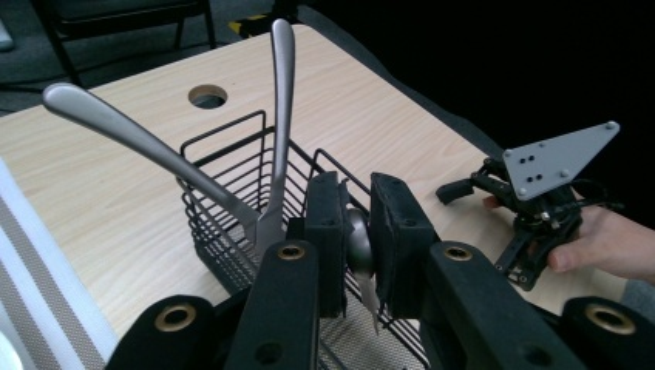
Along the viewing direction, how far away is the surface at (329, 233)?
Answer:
I'd say 0.078 metres.
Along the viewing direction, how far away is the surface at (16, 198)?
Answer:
I'd say 0.312 metres.
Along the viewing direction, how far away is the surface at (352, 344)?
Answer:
I'd say 0.286 metres.
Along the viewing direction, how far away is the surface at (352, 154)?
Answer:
I'd say 0.423 metres.
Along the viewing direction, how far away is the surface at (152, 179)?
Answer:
I'd say 0.350 metres.
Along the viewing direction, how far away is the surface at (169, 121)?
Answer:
I'd say 0.403 metres.
